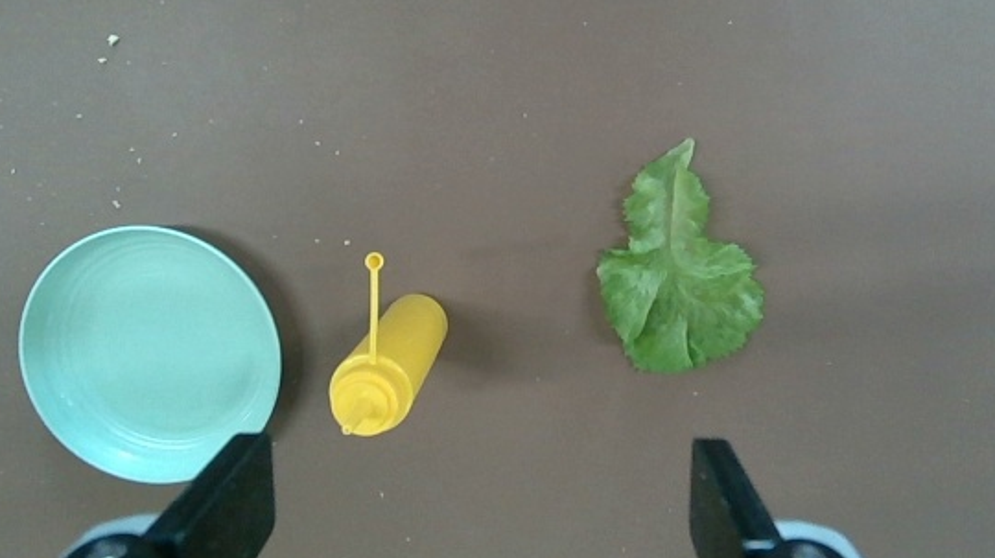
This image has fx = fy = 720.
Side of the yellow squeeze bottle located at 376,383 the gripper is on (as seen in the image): right
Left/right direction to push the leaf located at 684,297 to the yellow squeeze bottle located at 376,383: left.
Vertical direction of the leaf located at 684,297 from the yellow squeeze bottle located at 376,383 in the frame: up
